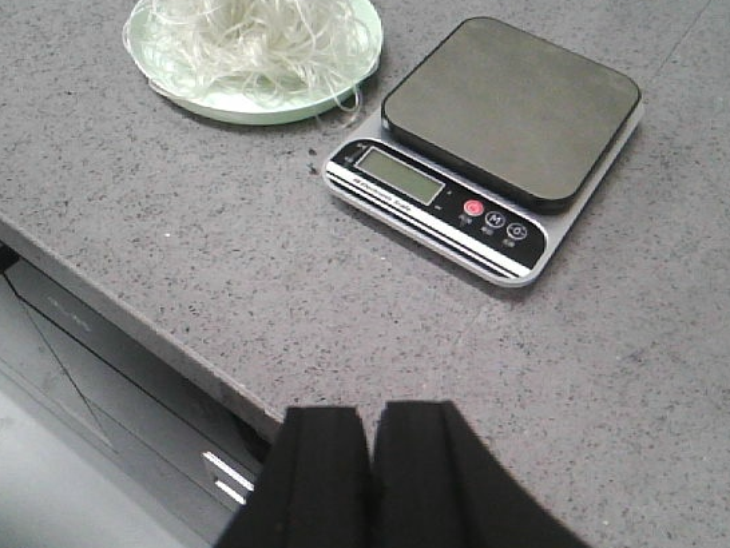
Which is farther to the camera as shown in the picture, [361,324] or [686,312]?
[686,312]

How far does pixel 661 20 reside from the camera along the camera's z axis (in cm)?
56.7

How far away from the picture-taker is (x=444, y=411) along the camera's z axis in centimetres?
10.7

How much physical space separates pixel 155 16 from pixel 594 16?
1.169ft

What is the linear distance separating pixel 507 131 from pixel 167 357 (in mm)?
247

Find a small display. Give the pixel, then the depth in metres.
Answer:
[393,174], 0.406 metres

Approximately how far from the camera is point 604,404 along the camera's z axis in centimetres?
35.2

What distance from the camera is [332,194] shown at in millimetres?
421

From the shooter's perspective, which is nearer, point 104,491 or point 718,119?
point 718,119

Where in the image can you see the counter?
[681,411]

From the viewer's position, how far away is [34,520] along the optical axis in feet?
3.692

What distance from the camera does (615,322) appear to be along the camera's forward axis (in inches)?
15.05

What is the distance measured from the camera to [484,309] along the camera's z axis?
1.247ft

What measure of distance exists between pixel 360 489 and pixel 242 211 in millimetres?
336

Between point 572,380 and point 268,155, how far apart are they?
23.6 cm

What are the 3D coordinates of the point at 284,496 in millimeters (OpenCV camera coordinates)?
(-10, 29, 84)

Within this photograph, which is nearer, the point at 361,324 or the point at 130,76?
the point at 361,324

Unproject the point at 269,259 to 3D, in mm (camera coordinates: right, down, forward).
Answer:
(-56, -8, 387)

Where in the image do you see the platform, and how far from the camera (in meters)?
(511, 107), 0.429 meters

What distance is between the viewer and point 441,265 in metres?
0.396
